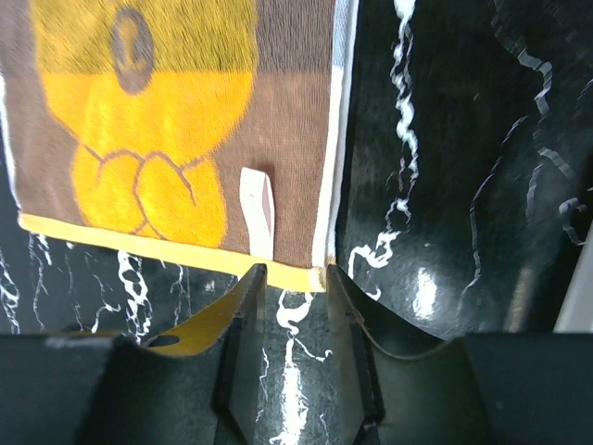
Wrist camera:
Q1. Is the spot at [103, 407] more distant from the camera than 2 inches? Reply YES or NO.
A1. NO

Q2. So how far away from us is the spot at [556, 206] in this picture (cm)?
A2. I'd say 16.0 centimeters.

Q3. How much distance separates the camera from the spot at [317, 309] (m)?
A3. Close to 0.219 meters.

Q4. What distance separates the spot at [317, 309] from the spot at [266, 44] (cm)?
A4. roughly 14.8 centimeters

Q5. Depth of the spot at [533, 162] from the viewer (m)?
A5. 0.158 meters.

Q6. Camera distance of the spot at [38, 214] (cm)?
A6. That's 27.1 centimeters.

